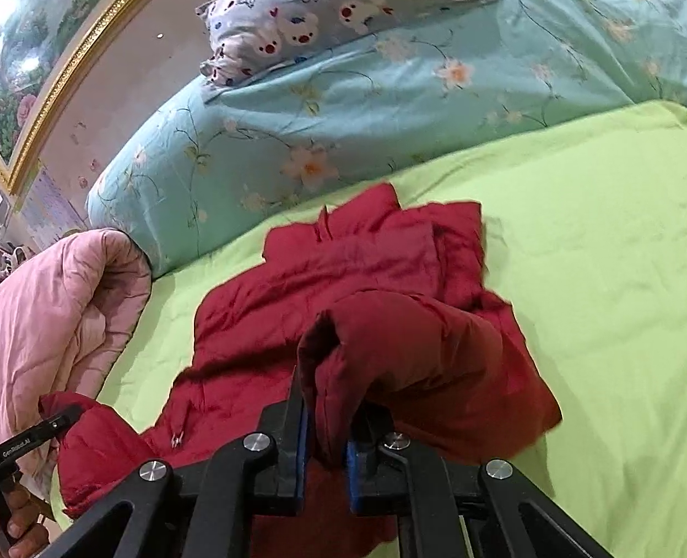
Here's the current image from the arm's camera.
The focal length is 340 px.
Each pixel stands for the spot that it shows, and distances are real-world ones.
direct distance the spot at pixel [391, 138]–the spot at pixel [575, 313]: 43.8 cm
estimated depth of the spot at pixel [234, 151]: 63.1 cm
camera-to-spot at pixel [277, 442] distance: 7.6 cm
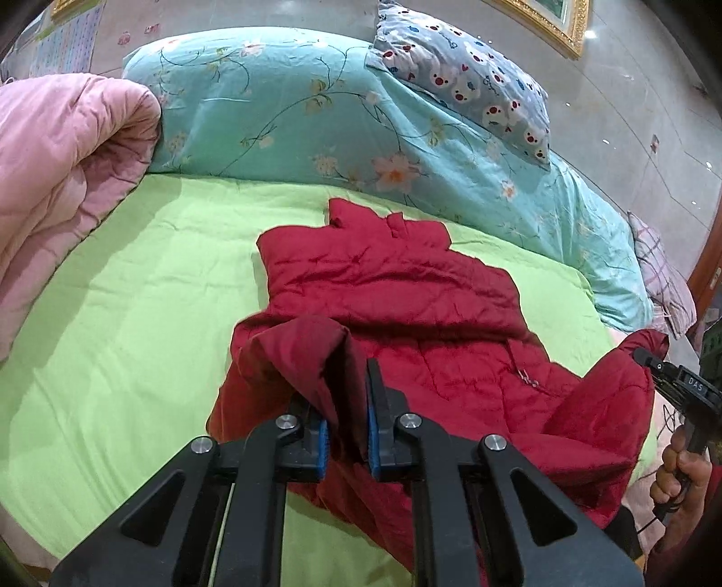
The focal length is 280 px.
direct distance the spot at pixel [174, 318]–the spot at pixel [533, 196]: 91.0 cm
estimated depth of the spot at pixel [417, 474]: 6.1 cm
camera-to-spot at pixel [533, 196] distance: 65.5 cm
